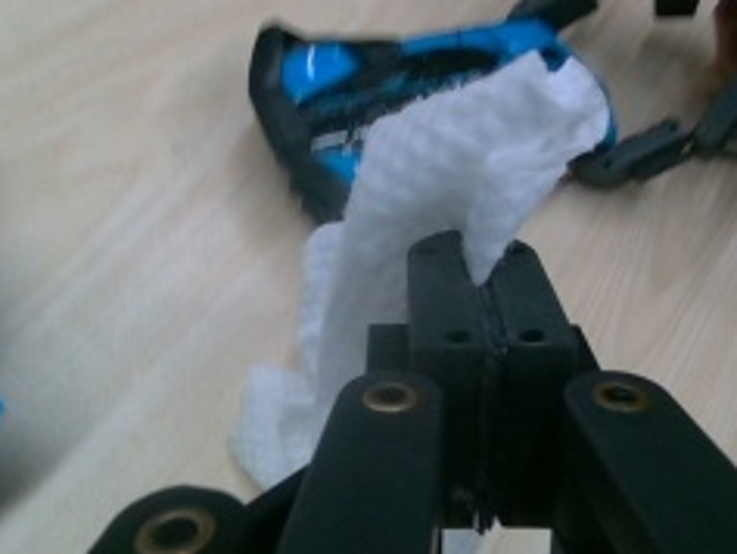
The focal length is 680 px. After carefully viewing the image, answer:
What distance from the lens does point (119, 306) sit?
0.638 feet

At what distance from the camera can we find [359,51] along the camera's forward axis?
0.224m

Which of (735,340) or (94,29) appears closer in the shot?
(94,29)

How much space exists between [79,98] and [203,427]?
113 millimetres

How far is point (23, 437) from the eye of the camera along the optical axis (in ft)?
0.571

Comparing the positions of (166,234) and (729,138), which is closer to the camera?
(166,234)

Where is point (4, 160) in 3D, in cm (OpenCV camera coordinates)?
(-10.7, -3.5, 20.2)

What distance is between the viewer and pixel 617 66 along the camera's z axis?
12.05 inches

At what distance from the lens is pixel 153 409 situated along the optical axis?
0.186 m

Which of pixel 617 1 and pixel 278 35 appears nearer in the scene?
pixel 278 35

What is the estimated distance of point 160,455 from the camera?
18.2cm

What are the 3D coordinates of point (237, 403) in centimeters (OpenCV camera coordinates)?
(-3.6, 3.5, 19.3)

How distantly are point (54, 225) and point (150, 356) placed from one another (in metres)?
0.048

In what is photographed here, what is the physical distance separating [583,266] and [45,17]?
0.680ft

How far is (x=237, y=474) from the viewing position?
0.185 metres

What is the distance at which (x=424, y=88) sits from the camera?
22.4 cm

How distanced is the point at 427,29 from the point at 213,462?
0.191m
